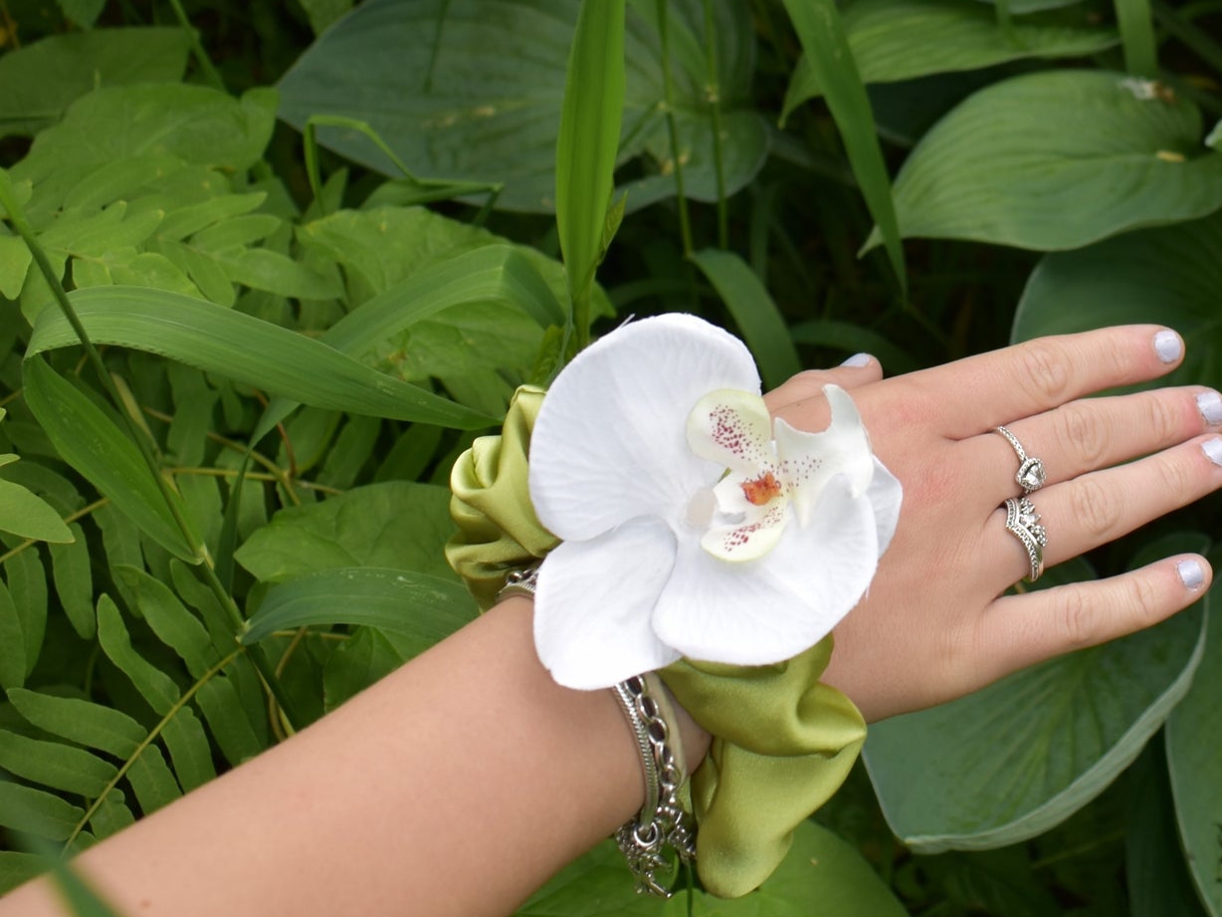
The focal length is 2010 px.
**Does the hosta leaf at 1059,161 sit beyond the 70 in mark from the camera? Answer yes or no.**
No.

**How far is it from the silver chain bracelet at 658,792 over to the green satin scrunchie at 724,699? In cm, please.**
3.3 cm.

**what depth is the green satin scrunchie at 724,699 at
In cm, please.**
50.4 cm.

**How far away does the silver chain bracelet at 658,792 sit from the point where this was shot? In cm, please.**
51.4 cm.

